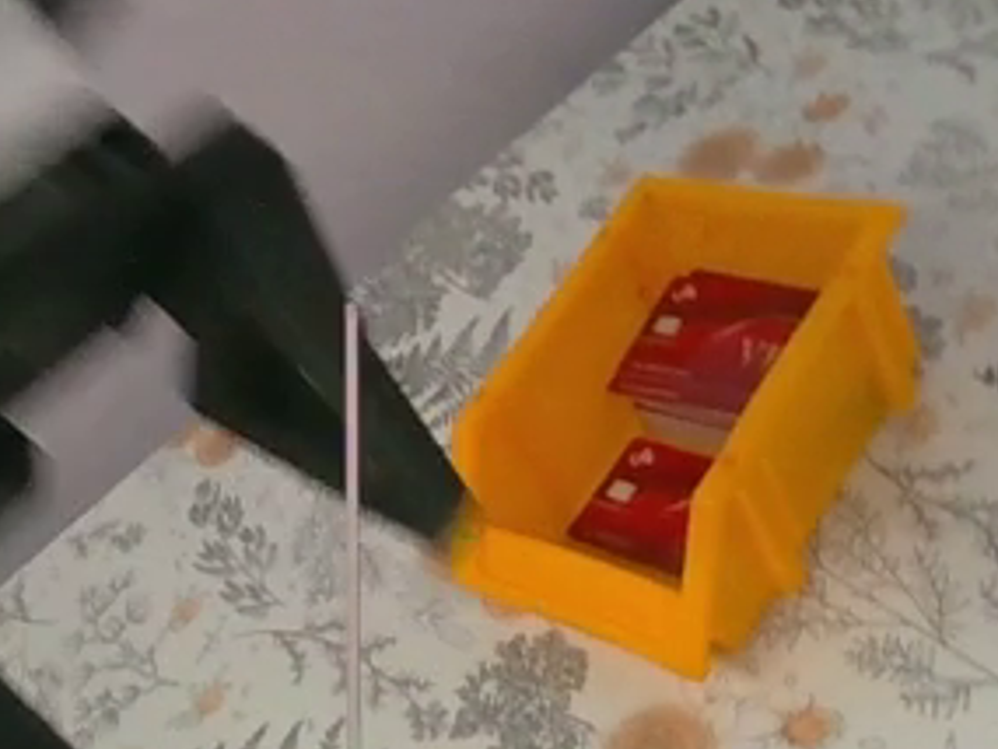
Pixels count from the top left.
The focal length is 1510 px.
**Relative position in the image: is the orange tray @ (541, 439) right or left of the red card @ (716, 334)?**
left

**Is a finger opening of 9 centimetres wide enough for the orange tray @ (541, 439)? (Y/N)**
N

